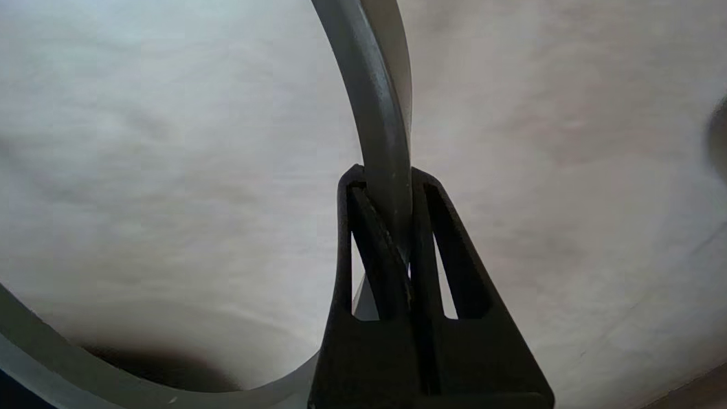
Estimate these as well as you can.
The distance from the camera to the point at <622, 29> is 22 centimetres.
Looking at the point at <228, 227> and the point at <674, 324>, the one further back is the point at <674, 324>.
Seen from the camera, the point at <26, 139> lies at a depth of 24 centimetres.
